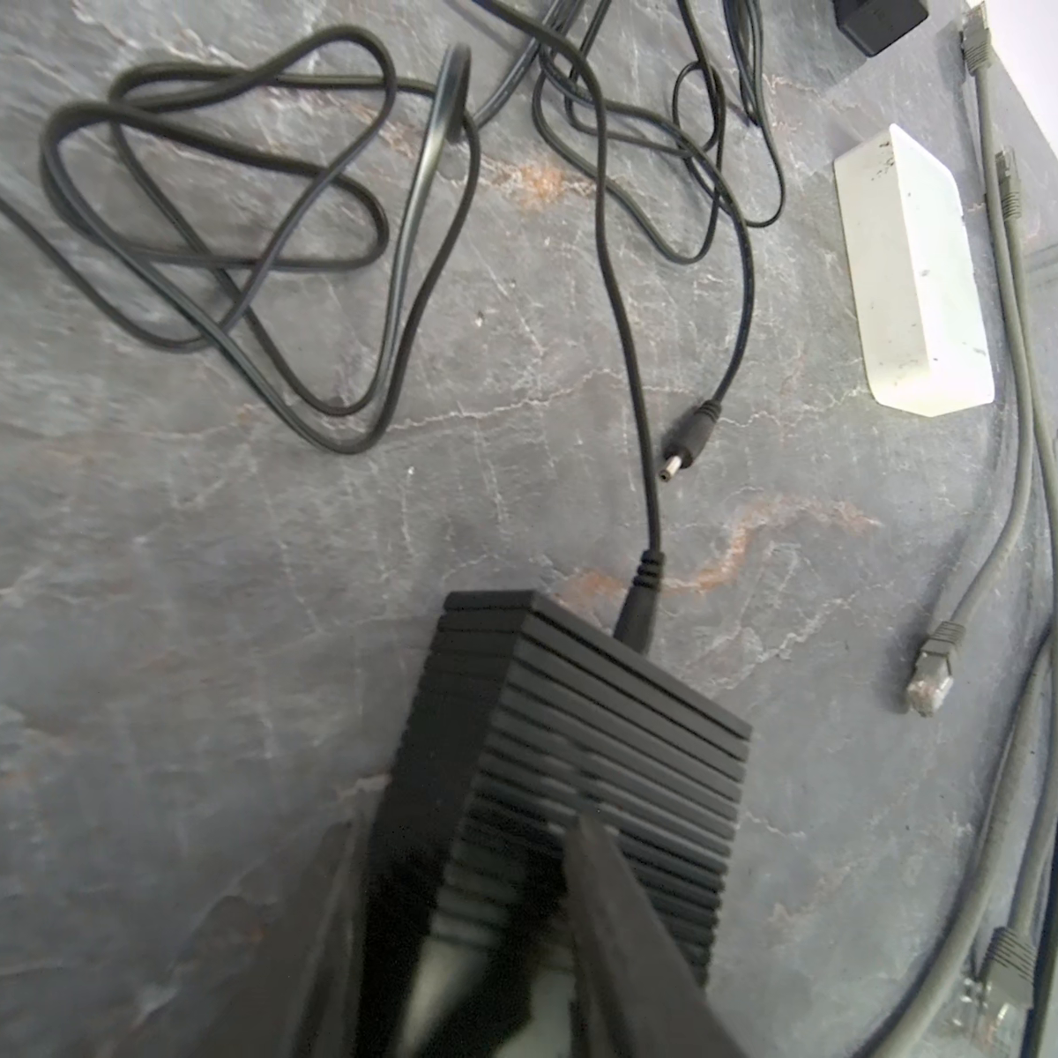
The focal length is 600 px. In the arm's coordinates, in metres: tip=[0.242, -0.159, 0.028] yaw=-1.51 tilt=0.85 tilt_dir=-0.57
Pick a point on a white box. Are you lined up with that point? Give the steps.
White box: at (901, 207)
Going straight down, the gripper lands at: (445, 864)
Gap right in the picture ≈ 0.211 m
Gap up in the picture ≈ 0.190 m
Picture right, in the arm's axes = (cos(yaw), sin(yaw)) = (cos(-1.51), sin(-1.51)) = (0.061, -0.998)
Picture up, in the arm's axes = (-sin(yaw), cos(yaw)) = (0.998, 0.061)
Move = gap right × picture right + gap up × picture up = 0.211 × (0.061, -0.998) + 0.190 × (0.998, 0.061) = (0.202, -0.199) m
Goal = tip + move = (0.242, -0.159) + (0.202, -0.199) = (0.444, -0.358) m
Distance to move = √(0.202² + (-0.199)²) = 0.284 m
Lined up (within 0.02 m)? 0.284 ≥ 0.02, so no
